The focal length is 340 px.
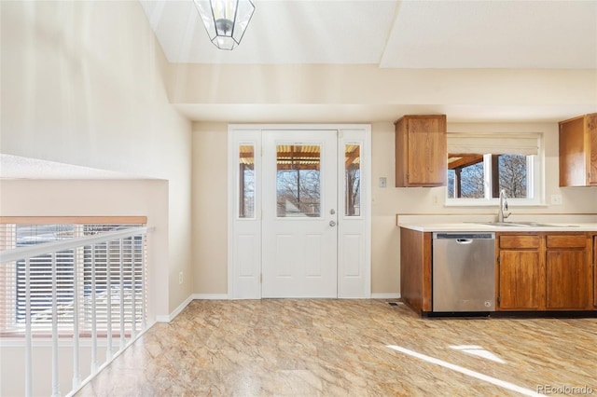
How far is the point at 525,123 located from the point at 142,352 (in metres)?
4.52

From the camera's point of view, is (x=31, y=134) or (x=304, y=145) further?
(x=304, y=145)

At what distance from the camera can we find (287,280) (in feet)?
13.1

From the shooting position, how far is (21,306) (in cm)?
349

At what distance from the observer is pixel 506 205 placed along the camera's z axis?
3.81 metres

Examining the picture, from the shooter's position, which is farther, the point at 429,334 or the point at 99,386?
the point at 429,334

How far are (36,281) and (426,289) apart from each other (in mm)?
3940

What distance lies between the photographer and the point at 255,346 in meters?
2.68

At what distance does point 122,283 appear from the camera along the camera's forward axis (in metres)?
2.81

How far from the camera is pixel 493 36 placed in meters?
2.86

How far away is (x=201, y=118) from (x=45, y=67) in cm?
215

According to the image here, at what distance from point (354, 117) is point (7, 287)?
401cm

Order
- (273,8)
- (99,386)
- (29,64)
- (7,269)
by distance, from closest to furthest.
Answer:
(29,64) → (99,386) → (273,8) → (7,269)

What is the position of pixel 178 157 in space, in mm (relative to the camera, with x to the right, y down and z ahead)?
(-1226, -424, 3479)

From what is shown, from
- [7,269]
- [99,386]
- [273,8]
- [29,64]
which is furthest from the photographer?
[7,269]

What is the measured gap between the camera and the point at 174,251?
340 cm

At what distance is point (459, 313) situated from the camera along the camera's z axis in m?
3.34

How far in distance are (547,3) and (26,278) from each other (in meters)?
3.91

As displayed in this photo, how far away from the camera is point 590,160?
3500 millimetres

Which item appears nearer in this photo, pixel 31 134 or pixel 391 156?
pixel 31 134

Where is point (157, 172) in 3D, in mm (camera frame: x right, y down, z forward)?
(-1220, -221, 2938)

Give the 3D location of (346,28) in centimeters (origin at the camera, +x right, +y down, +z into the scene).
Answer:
(41, -146, 292)

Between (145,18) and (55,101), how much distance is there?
1.42 meters
